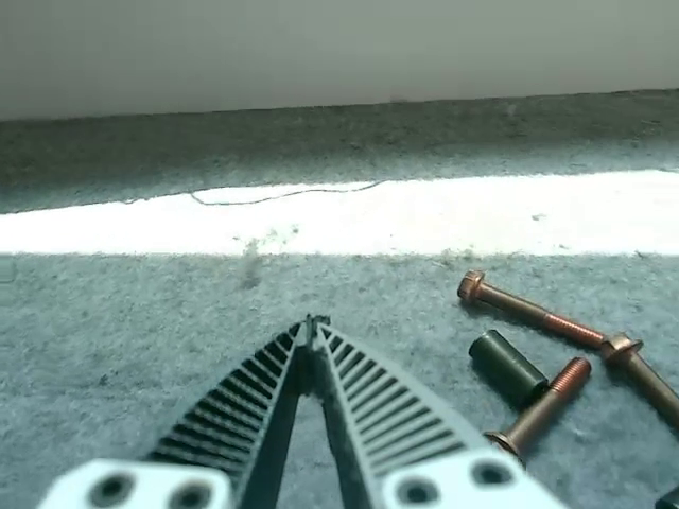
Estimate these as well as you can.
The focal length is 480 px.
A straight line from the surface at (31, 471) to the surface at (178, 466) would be 19.0 cm long.
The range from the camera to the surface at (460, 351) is 24.5 cm.
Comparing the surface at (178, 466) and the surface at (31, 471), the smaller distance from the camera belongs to the surface at (178, 466).
